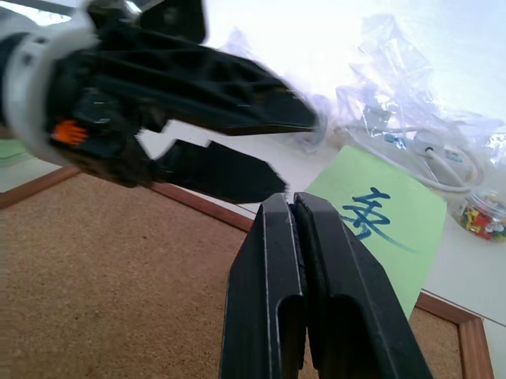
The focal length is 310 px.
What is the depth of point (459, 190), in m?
0.387
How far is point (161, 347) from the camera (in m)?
0.185
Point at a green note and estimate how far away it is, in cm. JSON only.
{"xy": [385, 214], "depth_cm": 13.1}
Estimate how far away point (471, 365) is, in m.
0.202
